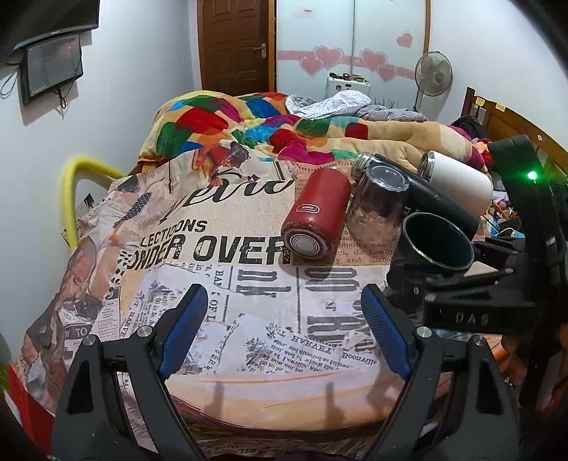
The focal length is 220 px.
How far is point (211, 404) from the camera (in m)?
0.14
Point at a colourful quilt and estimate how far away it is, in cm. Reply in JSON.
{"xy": [196, 120], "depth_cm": 60.0}
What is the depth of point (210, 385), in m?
0.15
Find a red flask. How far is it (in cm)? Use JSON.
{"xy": [312, 228], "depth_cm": 20.5}
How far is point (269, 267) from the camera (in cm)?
24.0
